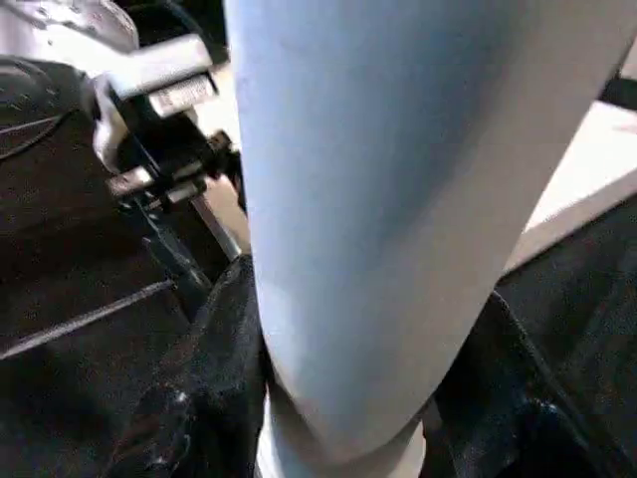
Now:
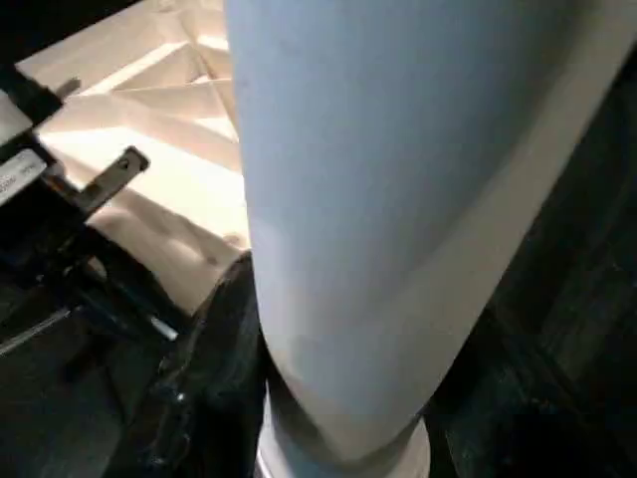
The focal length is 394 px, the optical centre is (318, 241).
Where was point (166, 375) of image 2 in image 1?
on the gripper
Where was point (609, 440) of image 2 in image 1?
on the gripper
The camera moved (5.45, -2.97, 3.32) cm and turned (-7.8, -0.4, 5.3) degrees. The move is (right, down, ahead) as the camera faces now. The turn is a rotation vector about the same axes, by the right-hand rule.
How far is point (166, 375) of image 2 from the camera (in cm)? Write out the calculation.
In image 1: it moves with the camera, so can't triangulate
Depth by eye ~ 6.3 cm
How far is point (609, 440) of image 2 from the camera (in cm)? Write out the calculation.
In image 1: it moves with the camera, so can't triangulate
Depth by eye ~ 5.6 cm
